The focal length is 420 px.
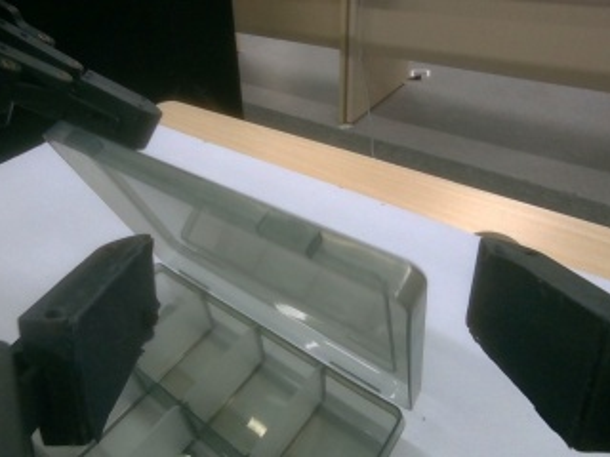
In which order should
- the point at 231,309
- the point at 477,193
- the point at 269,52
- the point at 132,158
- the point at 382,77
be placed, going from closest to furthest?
the point at 132,158 < the point at 231,309 < the point at 477,193 < the point at 382,77 < the point at 269,52

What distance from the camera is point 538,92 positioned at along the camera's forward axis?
215.9cm

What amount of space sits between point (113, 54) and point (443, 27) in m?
1.144

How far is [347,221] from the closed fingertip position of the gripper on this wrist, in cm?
28.1

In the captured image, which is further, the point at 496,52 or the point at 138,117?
the point at 496,52

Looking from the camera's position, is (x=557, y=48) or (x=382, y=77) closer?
(x=557, y=48)

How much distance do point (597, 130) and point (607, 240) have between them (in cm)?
181.4

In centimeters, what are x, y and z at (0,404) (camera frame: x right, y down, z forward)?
(-3.8, 2.2, 4.9)

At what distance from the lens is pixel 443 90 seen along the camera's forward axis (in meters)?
2.229

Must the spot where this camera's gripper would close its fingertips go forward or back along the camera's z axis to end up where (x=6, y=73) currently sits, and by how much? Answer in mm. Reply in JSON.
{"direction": "forward", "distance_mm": 39}

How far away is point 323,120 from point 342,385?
1.910 metres

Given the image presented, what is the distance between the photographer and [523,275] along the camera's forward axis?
84 mm

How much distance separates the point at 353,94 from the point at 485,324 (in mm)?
1904

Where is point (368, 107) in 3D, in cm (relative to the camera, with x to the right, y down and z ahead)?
(30.5, -58.7, 203.7)

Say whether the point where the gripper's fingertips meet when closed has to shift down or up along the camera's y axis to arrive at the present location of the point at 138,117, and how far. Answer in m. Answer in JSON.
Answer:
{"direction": "up", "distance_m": 0.063}

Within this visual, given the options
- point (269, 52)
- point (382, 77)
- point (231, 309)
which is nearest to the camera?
point (231, 309)

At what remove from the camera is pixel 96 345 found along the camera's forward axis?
6.7cm

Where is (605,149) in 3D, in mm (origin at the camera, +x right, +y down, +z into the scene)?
(1189, -315, 1734)

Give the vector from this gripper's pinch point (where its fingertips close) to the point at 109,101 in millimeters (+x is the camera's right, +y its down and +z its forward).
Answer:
(-91, -68, 74)

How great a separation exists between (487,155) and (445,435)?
5.523ft

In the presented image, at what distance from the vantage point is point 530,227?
40.5cm

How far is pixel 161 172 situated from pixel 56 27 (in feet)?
3.245

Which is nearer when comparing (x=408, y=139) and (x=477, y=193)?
(x=477, y=193)

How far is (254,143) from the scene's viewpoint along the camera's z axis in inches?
21.88

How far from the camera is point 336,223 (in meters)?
0.389

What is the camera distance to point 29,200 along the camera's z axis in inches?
17.13

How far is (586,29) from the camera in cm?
129.9
